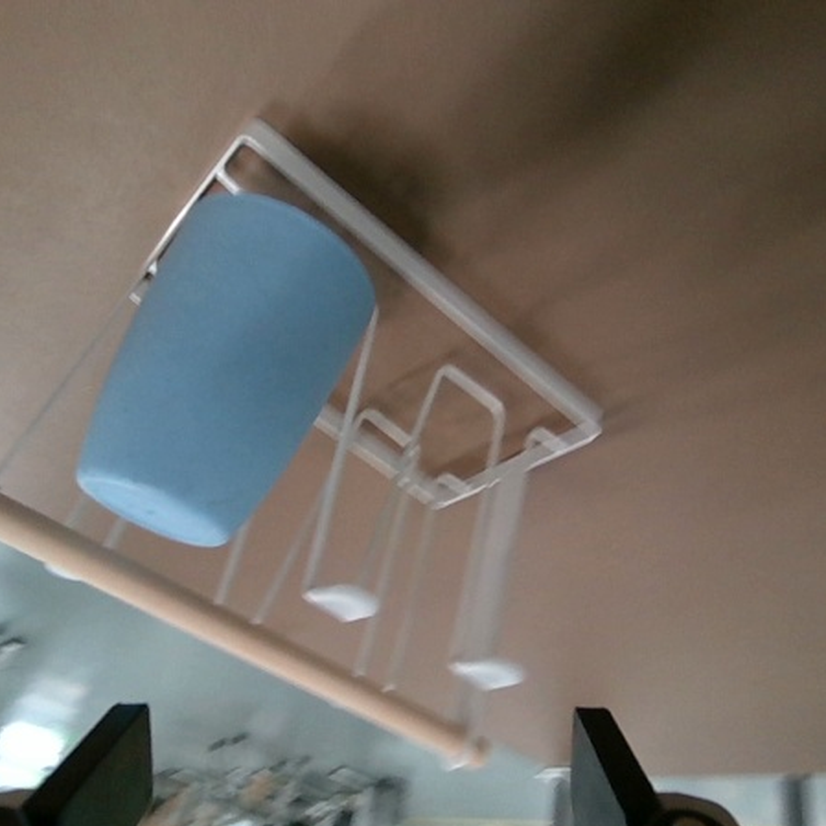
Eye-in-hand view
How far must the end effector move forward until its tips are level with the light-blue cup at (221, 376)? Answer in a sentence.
Measured along the approach axis, the fingertips are short of the light-blue cup at (221, 376) by 0.063 m.
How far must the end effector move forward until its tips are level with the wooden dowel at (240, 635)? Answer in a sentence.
Measured along the approach axis, the fingertips are short of the wooden dowel at (240, 635) by 0.107 m.
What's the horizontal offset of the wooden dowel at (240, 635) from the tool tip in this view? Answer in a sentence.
The sideways correction needed to align the end effector with the wooden dowel at (240, 635) is 0.055 m to the left.
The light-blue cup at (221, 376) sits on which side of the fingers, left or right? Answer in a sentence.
Relative to the gripper, the light-blue cup at (221, 376) is on the left.
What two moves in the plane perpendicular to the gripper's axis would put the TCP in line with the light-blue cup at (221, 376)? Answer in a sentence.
The sideways and vertical offset from the gripper's axis to the light-blue cup at (221, 376) is 0.048 m to the left and 0.080 m up.
